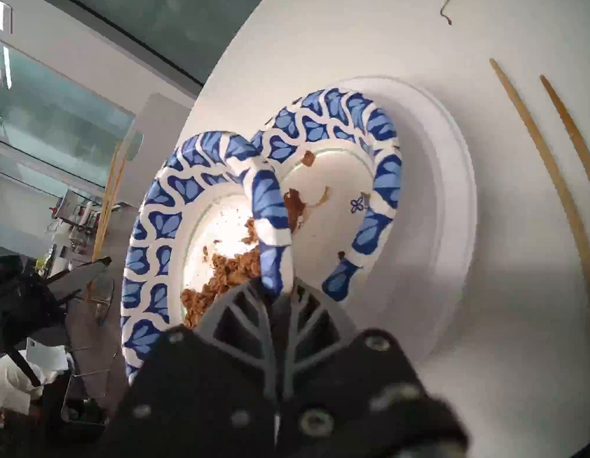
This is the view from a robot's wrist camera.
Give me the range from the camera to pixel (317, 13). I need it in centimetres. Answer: 37.9 centimetres
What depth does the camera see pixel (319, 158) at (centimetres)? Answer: 24.0 centimetres
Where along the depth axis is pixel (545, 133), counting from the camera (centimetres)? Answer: 14.1 centimetres
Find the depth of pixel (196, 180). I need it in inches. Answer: 7.4 inches
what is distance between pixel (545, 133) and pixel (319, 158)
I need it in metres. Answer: 0.157 metres
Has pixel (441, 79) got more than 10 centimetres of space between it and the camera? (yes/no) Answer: yes
